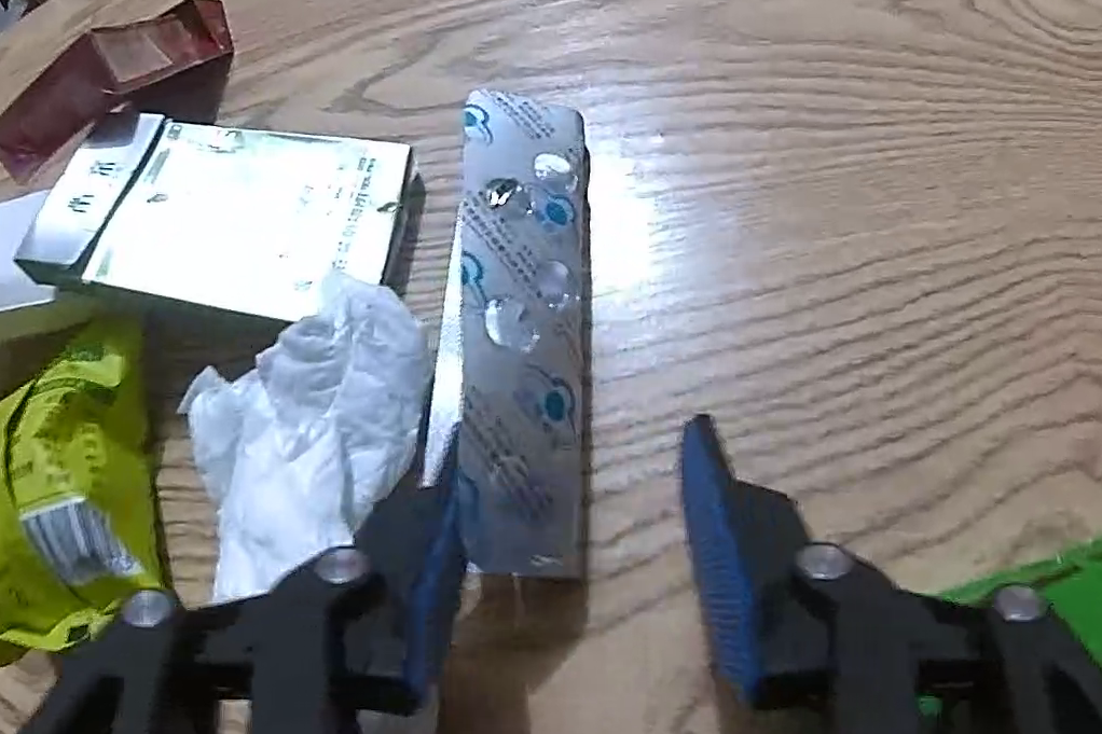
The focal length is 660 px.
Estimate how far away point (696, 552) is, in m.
0.109
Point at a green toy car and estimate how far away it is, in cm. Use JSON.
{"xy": [1088, 608], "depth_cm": 7.9}
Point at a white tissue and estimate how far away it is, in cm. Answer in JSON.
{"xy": [312, 435], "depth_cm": 11.9}
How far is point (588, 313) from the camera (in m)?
0.148
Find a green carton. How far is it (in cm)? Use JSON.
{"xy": [236, 220], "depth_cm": 14.6}
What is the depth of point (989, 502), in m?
0.114
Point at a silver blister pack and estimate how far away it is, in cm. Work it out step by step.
Pixel: (522, 328)
Opposite edges: (460, 334), (586, 335)
Apparent size = sqrt((586 - 460)^2 + (335 - 334)^2) = 126 px
True size: about 2.6 cm
Distance from the camera = focal length * true size / apparent size = 660 * 2.6 / 126 = 13.6 cm
